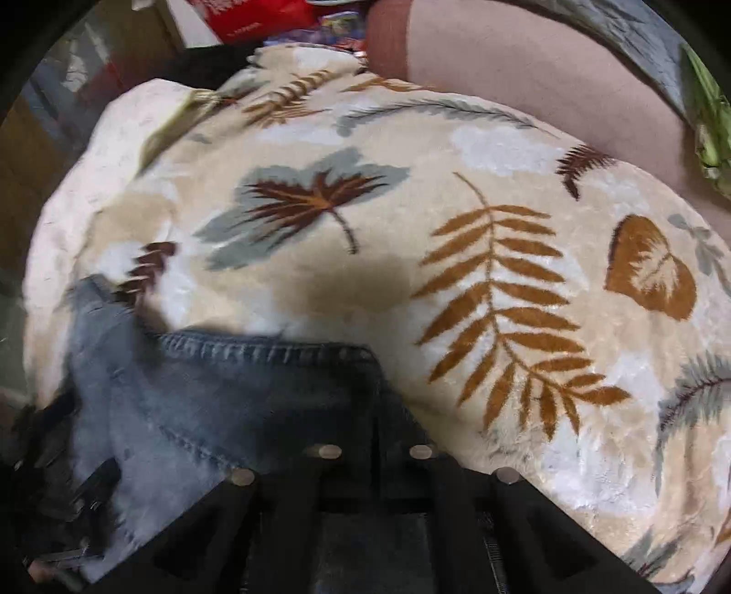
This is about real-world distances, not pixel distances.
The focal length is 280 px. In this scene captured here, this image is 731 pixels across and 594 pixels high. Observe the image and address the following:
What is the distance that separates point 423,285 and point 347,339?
0.043 metres

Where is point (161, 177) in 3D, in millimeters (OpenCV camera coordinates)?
(-217, -150, 205)

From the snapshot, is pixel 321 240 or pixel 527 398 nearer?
pixel 527 398

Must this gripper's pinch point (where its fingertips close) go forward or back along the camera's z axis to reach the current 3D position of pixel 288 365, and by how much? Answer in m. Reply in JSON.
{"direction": "back", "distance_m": 0.025}

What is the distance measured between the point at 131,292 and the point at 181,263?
57mm

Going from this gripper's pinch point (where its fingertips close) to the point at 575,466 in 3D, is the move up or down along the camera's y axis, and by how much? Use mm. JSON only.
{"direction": "down", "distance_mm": 26}

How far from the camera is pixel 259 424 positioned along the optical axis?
0.095 meters

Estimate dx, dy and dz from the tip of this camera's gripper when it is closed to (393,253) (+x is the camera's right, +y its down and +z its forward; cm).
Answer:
(1.1, -7.0, 0.8)

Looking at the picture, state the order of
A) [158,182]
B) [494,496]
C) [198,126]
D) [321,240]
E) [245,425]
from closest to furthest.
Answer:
[494,496], [245,425], [321,240], [158,182], [198,126]

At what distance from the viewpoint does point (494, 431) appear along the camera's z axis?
9.9cm

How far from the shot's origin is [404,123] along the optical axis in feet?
0.623

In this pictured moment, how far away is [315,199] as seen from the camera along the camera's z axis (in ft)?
0.520

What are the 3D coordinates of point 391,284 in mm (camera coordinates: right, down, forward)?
(10, -17, 131)

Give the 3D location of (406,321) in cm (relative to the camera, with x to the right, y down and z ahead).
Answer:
(1.6, 0.0, 12.3)

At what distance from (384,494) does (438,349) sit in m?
0.064

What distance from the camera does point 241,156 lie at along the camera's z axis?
20.5cm

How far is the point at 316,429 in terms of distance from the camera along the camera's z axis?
92 mm

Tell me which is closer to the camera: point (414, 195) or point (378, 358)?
point (378, 358)

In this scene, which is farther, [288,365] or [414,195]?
[414,195]

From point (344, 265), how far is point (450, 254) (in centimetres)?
5.3

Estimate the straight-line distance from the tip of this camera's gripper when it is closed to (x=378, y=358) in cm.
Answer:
2.3

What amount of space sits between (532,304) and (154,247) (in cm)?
26.1

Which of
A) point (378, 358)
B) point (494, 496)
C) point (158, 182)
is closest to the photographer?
point (494, 496)

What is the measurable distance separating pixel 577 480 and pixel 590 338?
6.8cm

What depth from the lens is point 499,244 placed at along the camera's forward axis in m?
0.134

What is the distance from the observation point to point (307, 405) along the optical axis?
0.095 metres

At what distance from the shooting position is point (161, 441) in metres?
0.096
